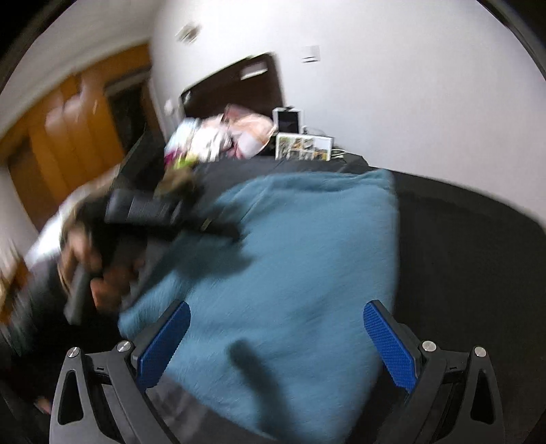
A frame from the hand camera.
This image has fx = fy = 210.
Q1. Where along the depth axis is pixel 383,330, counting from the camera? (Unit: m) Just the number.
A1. 0.082

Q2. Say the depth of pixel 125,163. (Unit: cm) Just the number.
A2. 15.6

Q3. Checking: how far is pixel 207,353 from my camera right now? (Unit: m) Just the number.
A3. 0.125

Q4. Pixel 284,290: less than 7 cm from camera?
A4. No

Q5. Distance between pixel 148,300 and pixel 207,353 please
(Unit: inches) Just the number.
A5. 3.1

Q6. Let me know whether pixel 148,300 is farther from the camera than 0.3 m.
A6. No

